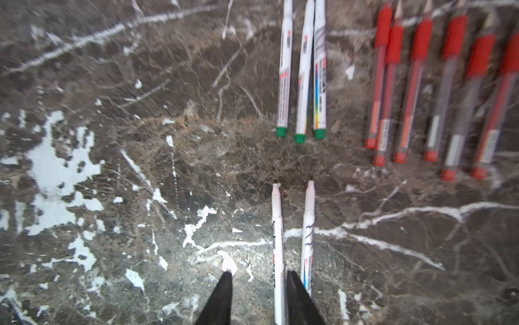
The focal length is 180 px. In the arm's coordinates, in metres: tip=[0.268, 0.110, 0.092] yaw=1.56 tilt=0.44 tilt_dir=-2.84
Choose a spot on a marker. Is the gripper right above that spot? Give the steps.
Marker: at (307, 39)
Going straight down, the gripper lands at: (268, 212)
Gap right in the picture ≈ 0.035 m
Gap up in the picture ≈ 0.150 m
Picture right, in the arm's axes = (cos(yaw), sin(yaw)) = (cos(1.56), sin(1.56)) = (0.011, 1.000)
Picture up, in the arm's axes = (-sin(yaw), cos(yaw)) = (-1.000, 0.011)
Move = gap right × picture right + gap up × picture up = 0.035 × (0.011, 1.000) + 0.150 × (-1.000, 0.011) = (-0.150, 0.037) m
New position = tip + move = (0.268, 0.110) + (-0.150, 0.037) = (0.118, 0.147) m
Distance to move = √((-0.150)² + 0.037²) = 0.154 m
Lined up (within 0.02 m)? 0.154 ≥ 0.02, so no
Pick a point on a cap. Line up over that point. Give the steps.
Cap: at (280, 130)
Going straight down, the gripper lands at: (268, 212)
Gap right in the picture ≈ 0.011 m
Gap up in the picture ≈ 0.074 m
Picture right, in the arm's axes = (cos(yaw), sin(yaw)) = (cos(1.56), sin(1.56)) = (0.011, 1.000)
Picture up, in the arm's axes = (-sin(yaw), cos(yaw)) = (-1.000, 0.011)
Move = gap right × picture right + gap up × picture up = 0.011 × (0.011, 1.000) + 0.074 × (-1.000, 0.011) = (-0.074, 0.012) m
New position = tip + move = (0.268, 0.110) + (-0.074, 0.012) = (0.194, 0.122) m
Distance to move = √((-0.074)² + 0.012²) = 0.075 m
Already lined up (within 0.02 m)? 0.075 ≥ 0.02, so no
